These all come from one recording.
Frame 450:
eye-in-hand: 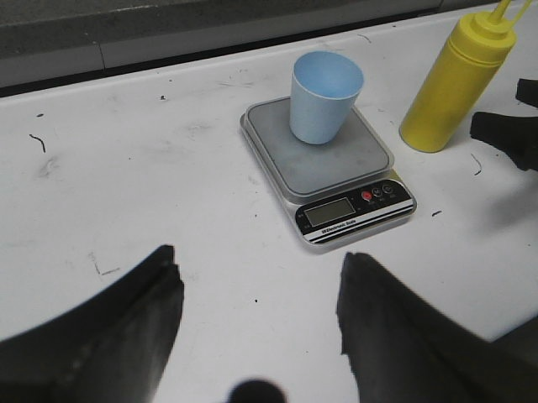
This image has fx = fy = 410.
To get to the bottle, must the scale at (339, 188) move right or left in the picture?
Right.

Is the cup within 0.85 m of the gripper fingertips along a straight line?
Yes.

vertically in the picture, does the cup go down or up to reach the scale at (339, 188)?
Down.

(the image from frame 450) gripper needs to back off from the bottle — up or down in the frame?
Down.

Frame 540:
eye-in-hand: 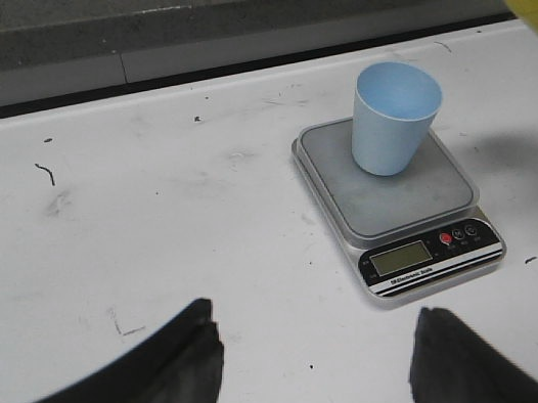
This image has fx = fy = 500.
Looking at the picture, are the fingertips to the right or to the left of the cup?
Left.

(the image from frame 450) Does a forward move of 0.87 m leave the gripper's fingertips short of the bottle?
No.

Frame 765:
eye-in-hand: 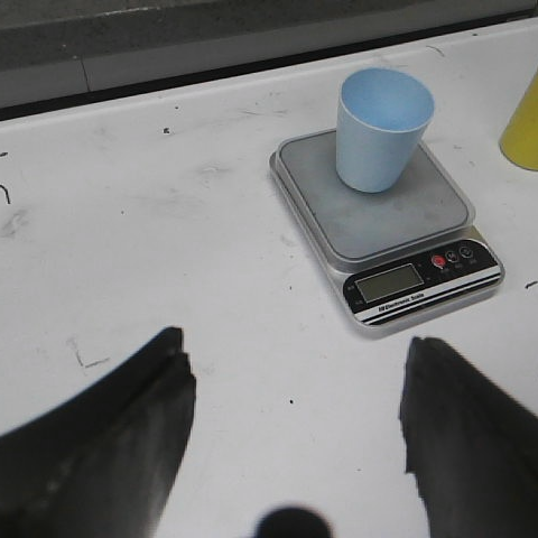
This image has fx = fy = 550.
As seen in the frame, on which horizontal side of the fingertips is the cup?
Right.

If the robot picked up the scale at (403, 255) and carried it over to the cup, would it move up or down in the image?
Up.

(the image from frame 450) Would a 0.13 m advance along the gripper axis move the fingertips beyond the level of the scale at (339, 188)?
No.

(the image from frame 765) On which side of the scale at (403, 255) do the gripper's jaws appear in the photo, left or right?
Left.

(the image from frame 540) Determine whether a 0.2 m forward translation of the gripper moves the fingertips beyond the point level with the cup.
No.

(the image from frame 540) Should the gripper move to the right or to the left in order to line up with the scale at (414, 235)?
Right.

